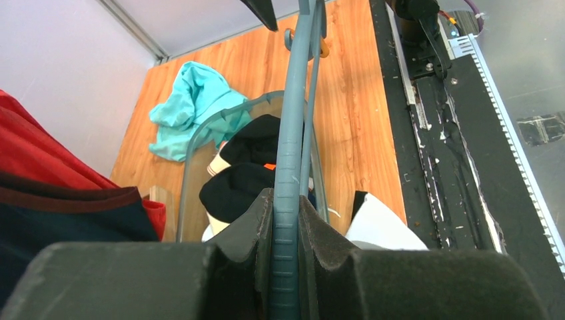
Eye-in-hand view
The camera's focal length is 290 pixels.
<question>Work out how far the surface at (332, 113) is from the camera's viewpoint. In millimetres, please. Format: JSON</question>
<answer>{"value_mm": 560}</answer>
<question>Where along the depth axis is the surface at (216, 167), counting from the camera? In millimetres, please. Format: JSON</question>
<answer>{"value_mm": 474}</answer>
<question>Need depth of the surface at (34, 51) from the camera. In millimetres, please. Format: JSON</question>
<answer>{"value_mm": 642}</answer>
<question>what depth is the surface at (197, 149) at
In millimetres, please. Format: JSON</question>
<answer>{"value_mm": 561}</answer>
<question>If I drew a straight line from the surface at (216, 167) to the surface at (538, 63), how long would it be? In millimetres, please. Format: JSON</question>
<answer>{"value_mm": 533}</answer>
<question>Please verify whether the lens is less than 200 mm from the surface at (538, 63). Format: JSON</question>
<answer>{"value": false}</answer>
<question>What is the distance between the camera and the surface at (440, 60)? In millimetres, please. Format: JSON</question>
<answer>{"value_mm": 488}</answer>
<question>What's the distance to the surface at (366, 191) from the camera position? In millimetres, please. Format: JSON</question>
<answer>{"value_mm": 460}</answer>
